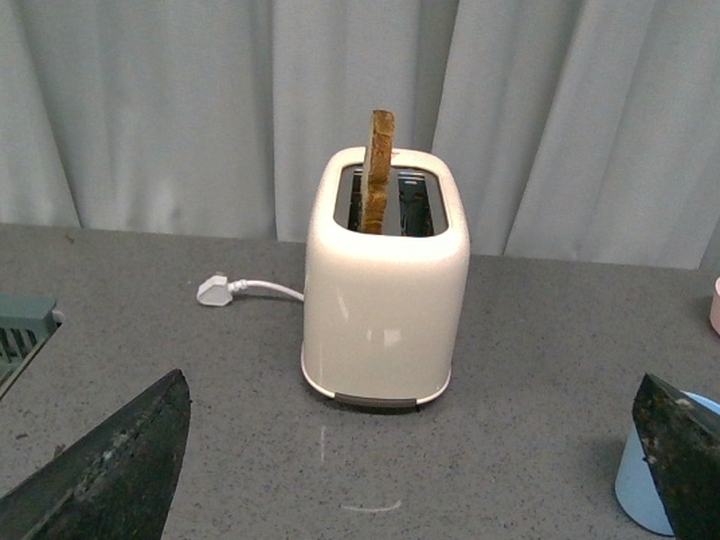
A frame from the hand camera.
> From this vantage point, how far off is the spot at x=294, y=499, in m?
0.391 metres.
> From this vantage point, how far off is the spot at x=263, y=22, in m?
0.615 metres.
> From this vantage point, how far off is the spot at x=74, y=183, in m?
0.722 metres.
> From this vantage point, how far off is the spot at x=627, y=250, in m?
0.711 metres.
